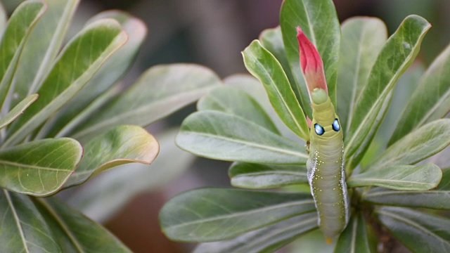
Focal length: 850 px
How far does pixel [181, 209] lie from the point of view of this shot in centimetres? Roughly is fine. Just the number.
42
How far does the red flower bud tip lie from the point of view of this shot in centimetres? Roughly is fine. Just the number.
32
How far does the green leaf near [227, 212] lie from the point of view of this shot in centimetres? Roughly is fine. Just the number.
42
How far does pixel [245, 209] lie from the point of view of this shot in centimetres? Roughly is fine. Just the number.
42
